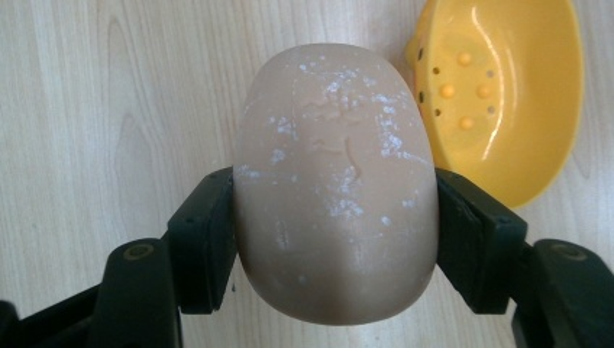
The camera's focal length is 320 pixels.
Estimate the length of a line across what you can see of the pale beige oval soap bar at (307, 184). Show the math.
Physical span ≈ 5.2 cm
Edges: (235, 184), (435, 184)
Span in pixels = 435 − 235 = 200 px
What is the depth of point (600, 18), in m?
0.20
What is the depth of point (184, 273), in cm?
6.9
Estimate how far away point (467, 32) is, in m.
0.18
